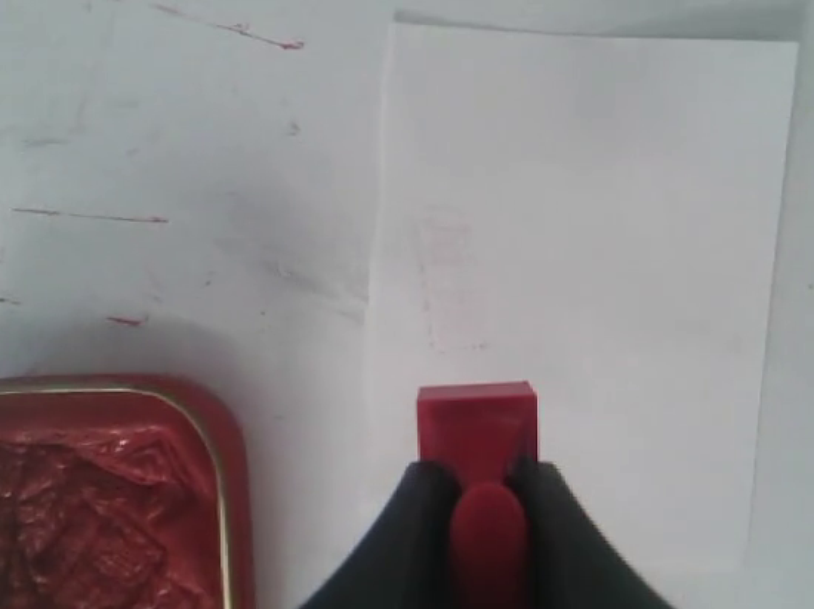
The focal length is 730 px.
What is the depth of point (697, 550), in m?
0.200
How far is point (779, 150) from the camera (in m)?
0.195
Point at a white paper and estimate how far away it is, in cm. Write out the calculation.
Position in the image: (607, 223)
Edges: (370, 283), (769, 314)
Apparent size = √((769 - 370)² + (314 - 283)²) = 400 px
True size ≈ 10.8 cm
Distance from the camera = focal length × true size / apparent size = 730 × 10.8 / 400 = 19.7 cm
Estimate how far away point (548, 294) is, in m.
0.197
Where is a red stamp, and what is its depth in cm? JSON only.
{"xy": [477, 426], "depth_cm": 11.6}
